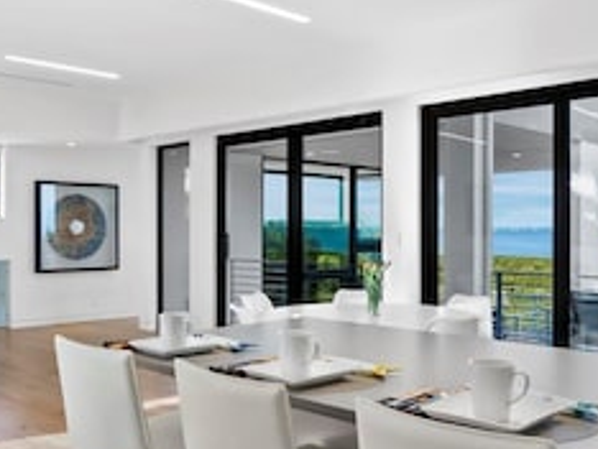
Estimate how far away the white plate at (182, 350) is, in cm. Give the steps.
Edges: (128, 348), (236, 346)
Real span ~ 31.3 cm
Apparent span = sqrt((236 - 128)**2 + (348 - 346)**2) = 108 px
Focal length ~ 750 px
Depth = focal length * real span / apparent span = 750 * 31.3 / 108 = 217.4 cm
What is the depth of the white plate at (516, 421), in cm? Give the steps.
Edges: (419, 408), (570, 413)
Real span ~ 28.5 cm
Apparent span = sqrt((570 - 419)**2 + (413 - 408)**2) = 151 px
Depth = focal length * real span / apparent span = 750 * 28.5 / 151 = 141.6 cm
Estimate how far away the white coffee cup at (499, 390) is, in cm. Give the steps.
Edges: (499, 359), (499, 423)
Real span ~ 11.6 cm
Apparent span = 423 - 359 = 64 px
Depth = focal length * real span / apparent span = 750 * 11.6 / 64 = 135.9 cm
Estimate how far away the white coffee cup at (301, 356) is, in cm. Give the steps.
Edges: (298, 328), (298, 378)
Real span ~ 11.9 cm
Apparent span = 378 - 328 = 50 px
Depth = focal length * real span / apparent span = 750 * 11.9 / 50 = 178.5 cm
